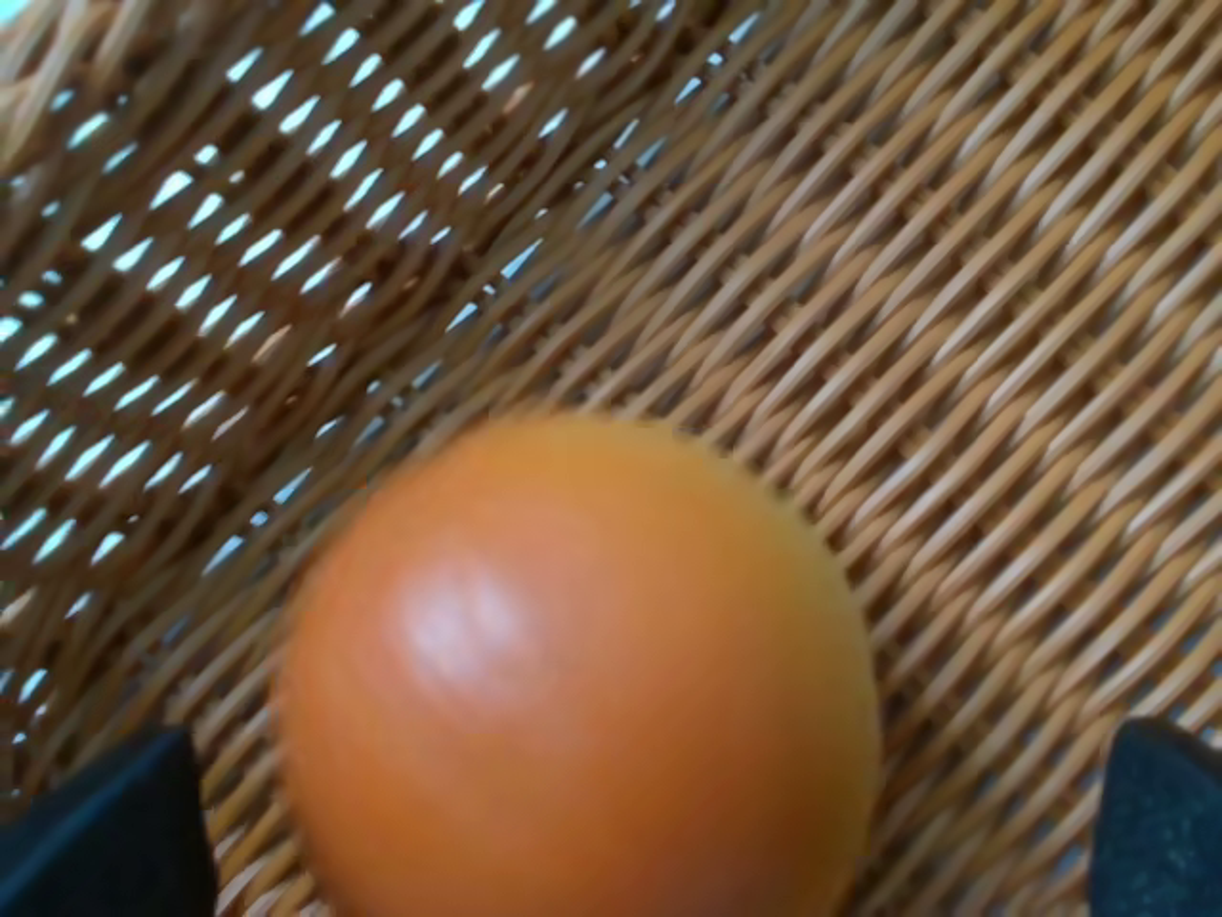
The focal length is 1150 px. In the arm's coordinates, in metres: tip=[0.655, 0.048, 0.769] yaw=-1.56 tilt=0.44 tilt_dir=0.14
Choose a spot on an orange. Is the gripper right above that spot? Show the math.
Orange: at (571, 669)
Going straight down, the gripper lands at: (652, 762)
Offset right in the picture ≈ -0.008 m
Offset up in the picture ≈ 0.010 m
Picture right, in the arm's axes = (cos(yaw), sin(yaw)) = (cos(-1.56), sin(-1.56)) = (0.011, -1.000)
Picture up, in the arm's axes = (-sin(yaw), cos(yaw)) = (1.000, 0.011)
Move = offset right × picture right + offset up × picture up = -0.008 × (0.011, -1.000) + 0.010 × (1.000, 0.011) = (0.010, 0.008) m
New position = tip + move = (0.655, 0.048) + (0.010, 0.008) = (0.665, 0.056) m
Distance to move = √(0.010² + 0.008²) = 0.013 m
Lined up (within 0.02 m)? 0.013 < 0.02, so yes
